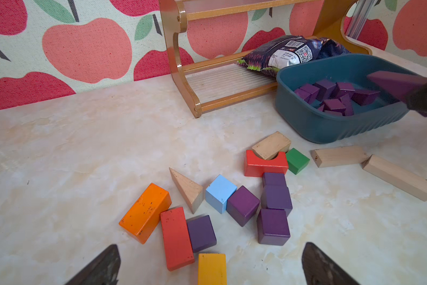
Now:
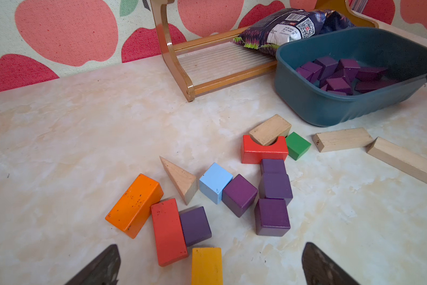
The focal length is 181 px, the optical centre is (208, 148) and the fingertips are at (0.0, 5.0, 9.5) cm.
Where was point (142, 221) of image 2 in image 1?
[151, 228]
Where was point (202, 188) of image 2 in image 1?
[208, 198]
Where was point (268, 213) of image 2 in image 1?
[269, 223]
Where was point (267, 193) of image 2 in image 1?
[268, 204]
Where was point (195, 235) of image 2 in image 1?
[201, 242]
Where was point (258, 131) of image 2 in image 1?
[260, 146]
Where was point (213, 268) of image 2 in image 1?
[218, 272]
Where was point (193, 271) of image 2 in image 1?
[199, 275]
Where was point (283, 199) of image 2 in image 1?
[283, 209]
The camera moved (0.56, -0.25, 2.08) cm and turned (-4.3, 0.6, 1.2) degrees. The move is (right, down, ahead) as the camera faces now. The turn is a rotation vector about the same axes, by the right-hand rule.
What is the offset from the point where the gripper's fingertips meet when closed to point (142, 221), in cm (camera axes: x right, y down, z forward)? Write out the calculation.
In image 1: (151, 228)
Lens distortion: small
Corrected for the turn = (151, 228) rotated by (4.3, -0.6, -1.2) degrees = (152, 214)
Disparity in x = 152 - 142 = 10 px
Pixels from centre = 152 - 208 = -56 px
Depth = (focal length × move right - pixels from centre × move ahead) / disparity = (181 × 0.56 - (-56) × 2.08) / 10 = (101.36 - (-116.48)) / 10 = 217.84 / 10 = 21.8 cm
Right of the camera ≈ -8.0 cm
Down from the camera ≈ 8.2 cm
From the fingertips = (right, down, depth) - fingertips = (-8.0, 8.2, 21.8) - (0.0, 5.0, 9.5) = (-8.0, 3.2, 12.3) cm
Between the fingers? no
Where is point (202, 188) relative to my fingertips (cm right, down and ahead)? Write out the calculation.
In image 1: (208, 198)
Lens distortion: small
Corrected for the turn = (208, 198) rotated by (4.3, -0.6, -1.2) degrees = (207, 184)
Disparity in x = 207 - 202 = 5 px, too small to triangulate
Depth by eye ≈ 22.6 cm
Right of the camera ≈ -0.8 cm
Down from the camera ≈ 4.6 cm
From the fingertips = (right, down, depth) - fingertips = (-0.8, 4.6, 22.6) - (0.0, 5.0, 9.5) = (-0.8, -0.4, 13.1) cm
Between the fingers? no
